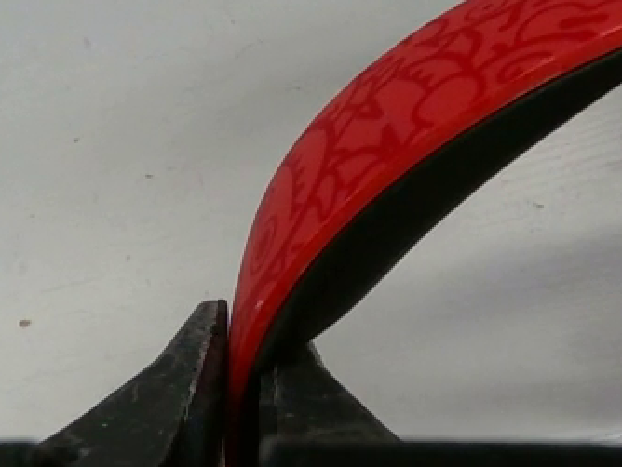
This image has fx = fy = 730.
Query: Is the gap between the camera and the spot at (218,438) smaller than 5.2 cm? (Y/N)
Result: N
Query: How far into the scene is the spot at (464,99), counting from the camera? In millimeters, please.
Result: 90 mm
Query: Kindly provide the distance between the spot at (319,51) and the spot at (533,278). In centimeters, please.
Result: 14.4 cm
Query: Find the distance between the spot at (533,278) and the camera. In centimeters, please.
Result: 31.9 cm
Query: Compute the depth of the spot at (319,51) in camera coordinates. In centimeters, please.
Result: 35.0 cm
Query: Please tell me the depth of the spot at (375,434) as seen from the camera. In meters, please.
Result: 0.082 m
